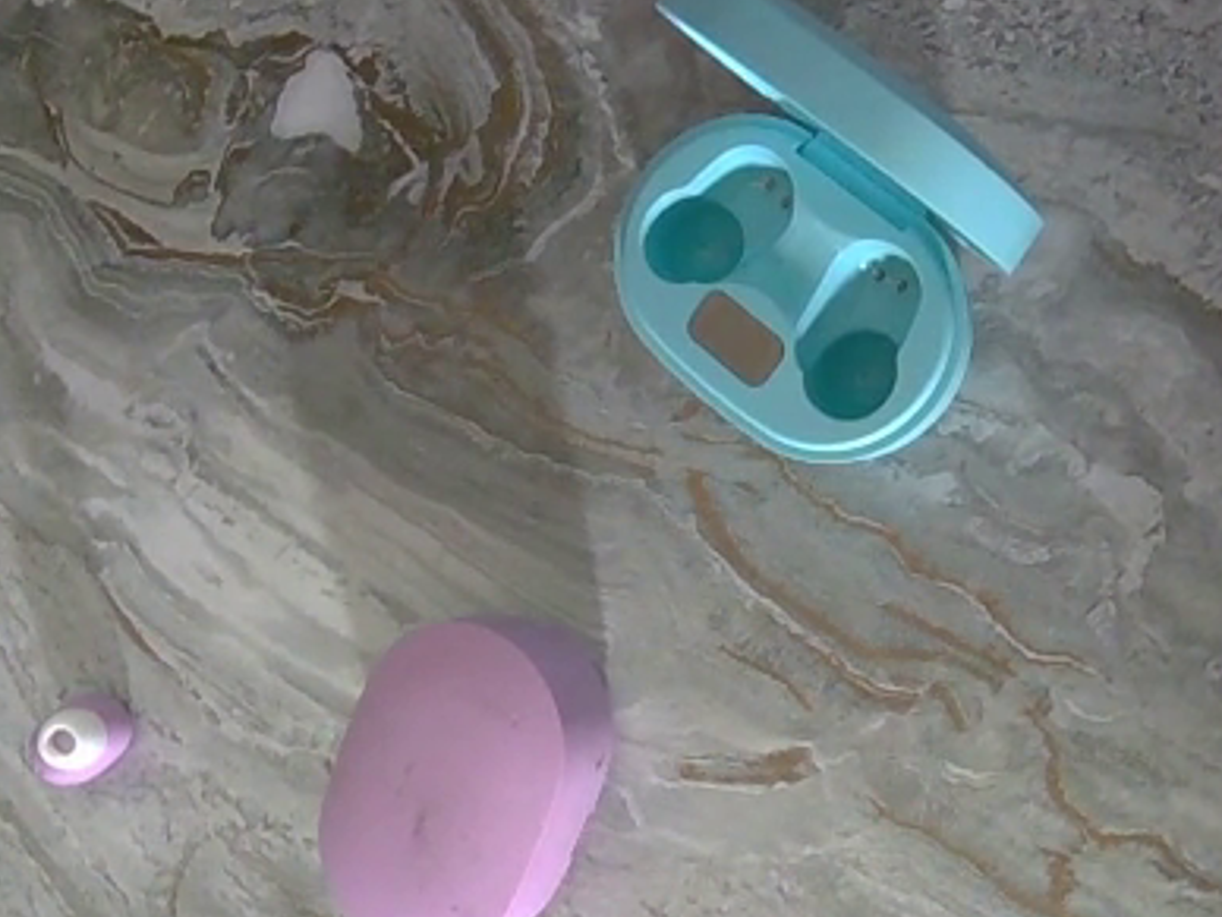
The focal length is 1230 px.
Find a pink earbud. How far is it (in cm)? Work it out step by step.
Location: (83, 745)
Edge pixels: (53, 712), (109, 767)
Apparent size = √((109 - 53)² + (767 - 712)²) = 78 px
Physical size ≈ 1.6 cm
Depth = focal length × physical size / apparent size = 1230 × 1.6 / 78 = 25.2 cm
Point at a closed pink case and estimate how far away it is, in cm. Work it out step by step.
Location: (464, 792)
Edge pixels: (345, 737), (579, 837)
Apparent size = √((579 - 345)² + (837 - 737)²) = 254 px
Physical size ≈ 4.2 cm
Depth = focal length × physical size / apparent size = 1230 × 4.2 / 254 = 20.3 cm
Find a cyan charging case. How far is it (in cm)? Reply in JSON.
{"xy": [804, 291], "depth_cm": 18.1}
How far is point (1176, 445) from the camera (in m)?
0.18
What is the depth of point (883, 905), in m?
0.20
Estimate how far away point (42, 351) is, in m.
0.26
